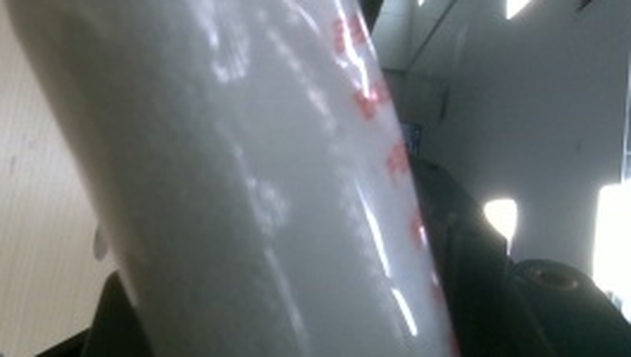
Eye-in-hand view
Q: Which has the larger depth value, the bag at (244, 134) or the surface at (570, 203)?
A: the surface at (570, 203)
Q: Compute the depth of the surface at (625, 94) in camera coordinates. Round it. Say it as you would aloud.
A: eight feet
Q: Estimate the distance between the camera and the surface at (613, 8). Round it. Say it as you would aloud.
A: nine feet
